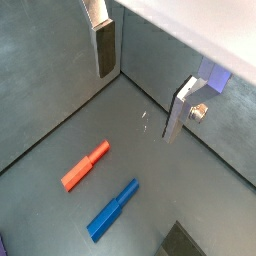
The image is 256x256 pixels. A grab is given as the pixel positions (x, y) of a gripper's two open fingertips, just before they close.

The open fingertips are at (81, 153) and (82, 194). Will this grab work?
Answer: Yes

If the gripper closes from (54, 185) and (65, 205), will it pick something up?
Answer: No

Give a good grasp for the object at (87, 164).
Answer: [[81, 157], [92, 179]]

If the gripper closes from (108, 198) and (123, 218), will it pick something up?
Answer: Yes

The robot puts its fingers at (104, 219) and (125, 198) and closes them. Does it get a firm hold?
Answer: No

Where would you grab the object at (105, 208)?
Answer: [[107, 196], [123, 221]]

